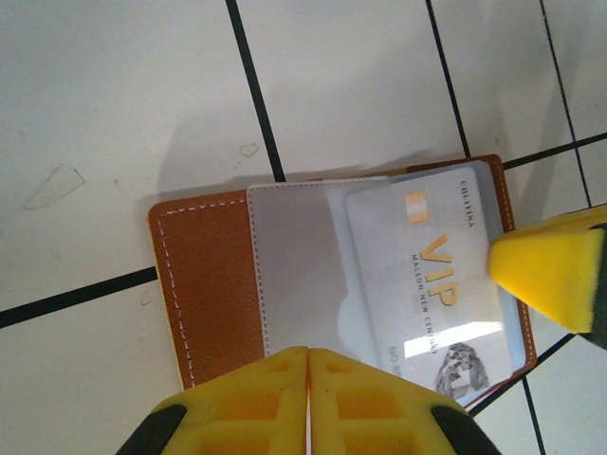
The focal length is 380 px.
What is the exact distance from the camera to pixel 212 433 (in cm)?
5.8

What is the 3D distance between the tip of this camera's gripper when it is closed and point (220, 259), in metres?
0.041

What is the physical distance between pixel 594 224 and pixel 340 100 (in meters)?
0.096

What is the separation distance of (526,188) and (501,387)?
10.2 centimetres

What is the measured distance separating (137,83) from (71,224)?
0.148 ft

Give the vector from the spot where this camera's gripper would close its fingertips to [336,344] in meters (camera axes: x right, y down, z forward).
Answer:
(0.010, 0.004, 0.032)

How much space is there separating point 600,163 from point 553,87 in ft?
0.206

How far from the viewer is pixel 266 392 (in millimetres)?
71

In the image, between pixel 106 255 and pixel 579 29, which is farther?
pixel 579 29

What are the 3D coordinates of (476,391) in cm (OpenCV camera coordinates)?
(7.0, 6.5, 15.0)

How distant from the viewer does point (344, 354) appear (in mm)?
127

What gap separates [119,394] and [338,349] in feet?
0.218

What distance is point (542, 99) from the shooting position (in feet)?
0.697

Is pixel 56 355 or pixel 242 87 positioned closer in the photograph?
pixel 56 355

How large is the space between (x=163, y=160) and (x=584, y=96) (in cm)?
26.1

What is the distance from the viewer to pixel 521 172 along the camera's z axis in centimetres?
19.7

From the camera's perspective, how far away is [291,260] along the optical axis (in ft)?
0.400

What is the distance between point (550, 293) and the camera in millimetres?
121

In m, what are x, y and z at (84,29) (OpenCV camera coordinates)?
(-0.061, -0.056, 0.105)

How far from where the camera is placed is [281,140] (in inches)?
5.16

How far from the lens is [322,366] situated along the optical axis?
0.260ft

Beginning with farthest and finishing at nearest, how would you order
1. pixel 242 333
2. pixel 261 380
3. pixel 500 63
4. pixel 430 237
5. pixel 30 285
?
pixel 500 63 → pixel 430 237 → pixel 242 333 → pixel 30 285 → pixel 261 380

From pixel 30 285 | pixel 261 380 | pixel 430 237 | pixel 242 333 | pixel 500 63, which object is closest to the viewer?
pixel 261 380

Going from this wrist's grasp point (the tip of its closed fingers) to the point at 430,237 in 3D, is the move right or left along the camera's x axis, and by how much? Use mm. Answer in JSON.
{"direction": "right", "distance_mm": 47}

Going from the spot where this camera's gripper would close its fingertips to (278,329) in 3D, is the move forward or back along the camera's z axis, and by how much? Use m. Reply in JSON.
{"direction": "forward", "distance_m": 0.023}

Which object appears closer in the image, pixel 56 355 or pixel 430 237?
pixel 56 355

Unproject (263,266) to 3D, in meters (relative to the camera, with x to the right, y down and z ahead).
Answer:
(-0.012, 0.012, 0.118)
